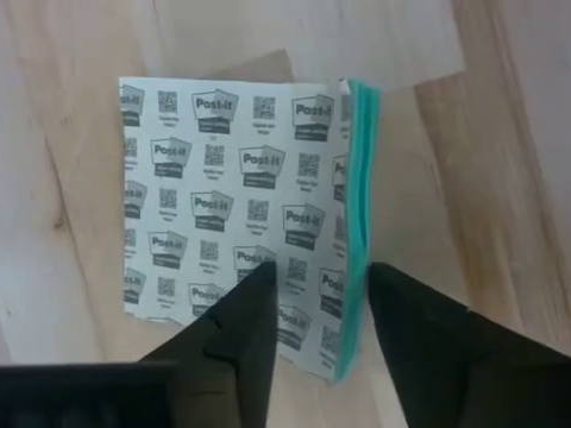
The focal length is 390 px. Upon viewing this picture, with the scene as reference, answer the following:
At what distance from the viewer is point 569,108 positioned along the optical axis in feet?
0.298

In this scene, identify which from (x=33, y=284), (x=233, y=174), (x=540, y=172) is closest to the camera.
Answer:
(x=540, y=172)

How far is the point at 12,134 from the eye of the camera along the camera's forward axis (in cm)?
13.5

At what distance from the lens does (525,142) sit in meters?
0.095

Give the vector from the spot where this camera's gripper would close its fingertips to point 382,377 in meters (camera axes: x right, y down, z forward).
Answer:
(0.015, 0.030, 0.003)

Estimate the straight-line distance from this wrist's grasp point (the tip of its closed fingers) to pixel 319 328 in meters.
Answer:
0.018

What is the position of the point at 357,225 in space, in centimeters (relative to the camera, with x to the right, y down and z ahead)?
(1.9, 0.3, 10.3)

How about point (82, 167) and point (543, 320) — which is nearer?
point (543, 320)

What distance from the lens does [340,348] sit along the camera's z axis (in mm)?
113

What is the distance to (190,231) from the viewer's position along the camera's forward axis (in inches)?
4.83

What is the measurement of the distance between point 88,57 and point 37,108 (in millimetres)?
26

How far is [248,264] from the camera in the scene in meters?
0.119

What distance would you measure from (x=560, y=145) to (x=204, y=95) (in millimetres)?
96

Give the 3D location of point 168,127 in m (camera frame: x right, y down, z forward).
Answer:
(-0.036, -0.026, 0.120)

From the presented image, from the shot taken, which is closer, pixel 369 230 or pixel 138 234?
pixel 369 230

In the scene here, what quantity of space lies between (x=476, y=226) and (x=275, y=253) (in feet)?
0.184

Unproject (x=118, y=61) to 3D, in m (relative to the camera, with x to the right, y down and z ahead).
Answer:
(-0.052, -0.047, 0.121)

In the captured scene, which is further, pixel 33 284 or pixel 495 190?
pixel 33 284

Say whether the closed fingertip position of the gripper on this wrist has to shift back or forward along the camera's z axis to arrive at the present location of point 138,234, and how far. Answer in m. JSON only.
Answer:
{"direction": "forward", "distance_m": 0.019}

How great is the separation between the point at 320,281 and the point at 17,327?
0.386 ft

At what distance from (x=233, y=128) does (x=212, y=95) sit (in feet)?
0.038

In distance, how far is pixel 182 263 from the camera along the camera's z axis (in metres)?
0.125

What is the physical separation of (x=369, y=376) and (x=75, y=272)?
4.09 inches

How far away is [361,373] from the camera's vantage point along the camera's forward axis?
0.114 metres

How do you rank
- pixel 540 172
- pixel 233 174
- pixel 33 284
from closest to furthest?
1. pixel 540 172
2. pixel 233 174
3. pixel 33 284

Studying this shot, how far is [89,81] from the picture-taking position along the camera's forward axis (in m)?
0.124

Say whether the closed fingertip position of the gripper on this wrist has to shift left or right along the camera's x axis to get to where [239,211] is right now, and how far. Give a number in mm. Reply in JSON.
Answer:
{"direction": "left", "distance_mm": 27}
